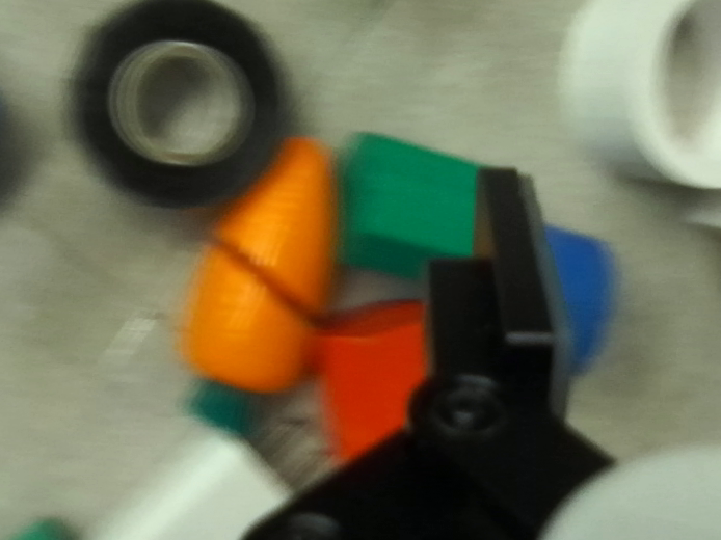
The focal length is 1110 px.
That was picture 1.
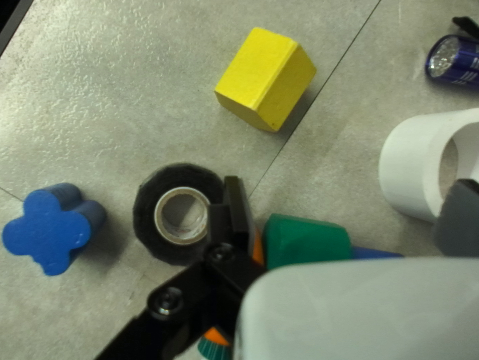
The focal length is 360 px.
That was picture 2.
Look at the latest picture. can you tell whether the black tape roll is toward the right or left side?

Left.

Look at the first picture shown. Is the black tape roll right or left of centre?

Left.

